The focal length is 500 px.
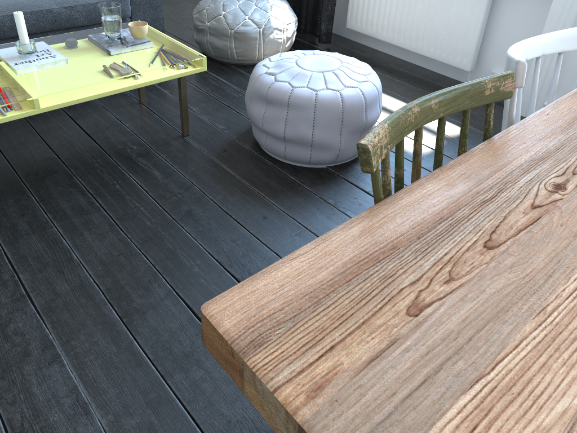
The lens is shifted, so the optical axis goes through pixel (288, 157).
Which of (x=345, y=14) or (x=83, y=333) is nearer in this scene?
(x=83, y=333)

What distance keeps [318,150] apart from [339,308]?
1.49m

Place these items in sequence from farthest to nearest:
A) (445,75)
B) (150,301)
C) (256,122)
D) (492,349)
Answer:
(445,75) > (256,122) > (150,301) > (492,349)

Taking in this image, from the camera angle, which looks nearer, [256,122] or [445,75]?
[256,122]

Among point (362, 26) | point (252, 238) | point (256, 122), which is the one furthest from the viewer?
point (362, 26)

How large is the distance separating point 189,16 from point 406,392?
149 inches

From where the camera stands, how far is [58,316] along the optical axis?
1.43 meters

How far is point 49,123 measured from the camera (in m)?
2.37

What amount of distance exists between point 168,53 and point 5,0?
866 cm

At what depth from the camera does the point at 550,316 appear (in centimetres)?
60

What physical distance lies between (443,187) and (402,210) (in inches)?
4.1

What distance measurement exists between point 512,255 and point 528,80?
2214mm

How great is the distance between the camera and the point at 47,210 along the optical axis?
6.00 ft

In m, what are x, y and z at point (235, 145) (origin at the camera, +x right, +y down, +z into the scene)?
(-0.24, -0.05, 2.29)

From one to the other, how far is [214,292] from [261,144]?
0.83m

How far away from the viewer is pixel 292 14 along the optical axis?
10.3 feet

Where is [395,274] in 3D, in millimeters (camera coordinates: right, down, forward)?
(139, 153, 645)

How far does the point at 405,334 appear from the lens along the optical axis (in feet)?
1.86

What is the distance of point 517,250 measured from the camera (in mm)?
700

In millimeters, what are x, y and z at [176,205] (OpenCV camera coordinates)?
(-429, 184, 1893)

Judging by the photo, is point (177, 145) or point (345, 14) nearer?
point (177, 145)

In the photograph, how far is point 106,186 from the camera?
6.46 feet

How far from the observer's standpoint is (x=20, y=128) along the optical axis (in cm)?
232
